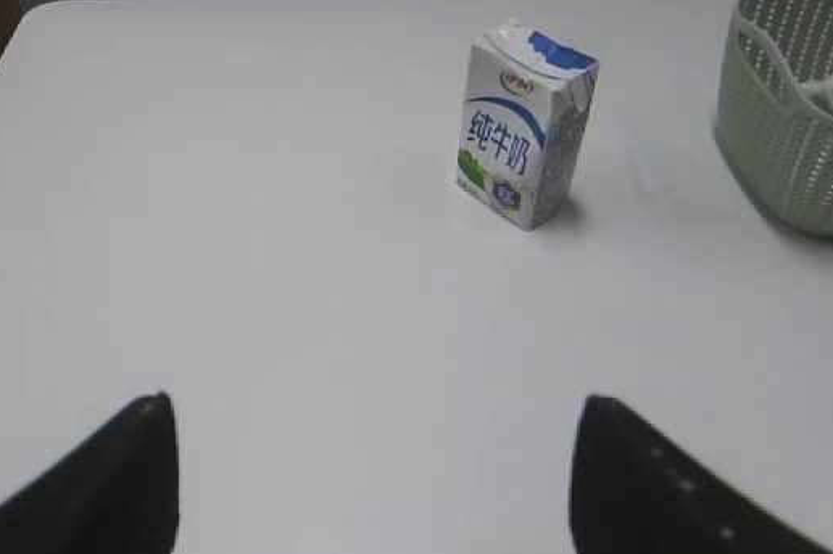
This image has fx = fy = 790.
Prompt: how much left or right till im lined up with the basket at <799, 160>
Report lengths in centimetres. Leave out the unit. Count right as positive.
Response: 25.0

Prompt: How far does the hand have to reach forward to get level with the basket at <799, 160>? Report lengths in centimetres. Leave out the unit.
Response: 34.4

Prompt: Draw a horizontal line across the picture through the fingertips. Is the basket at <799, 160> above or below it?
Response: above

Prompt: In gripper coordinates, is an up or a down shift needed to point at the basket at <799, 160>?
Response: down

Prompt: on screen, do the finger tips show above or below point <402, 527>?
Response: above

